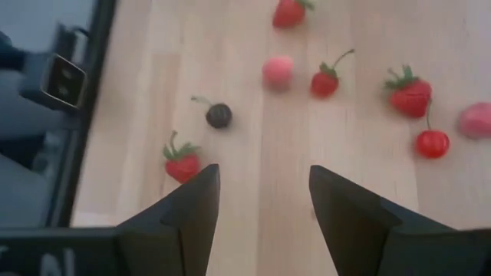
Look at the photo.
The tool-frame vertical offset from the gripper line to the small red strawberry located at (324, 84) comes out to 0.8 in up.
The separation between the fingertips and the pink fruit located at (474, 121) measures 8.7 in.
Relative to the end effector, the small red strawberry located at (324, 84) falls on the right.
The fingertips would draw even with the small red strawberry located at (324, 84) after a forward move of 5.8 in.
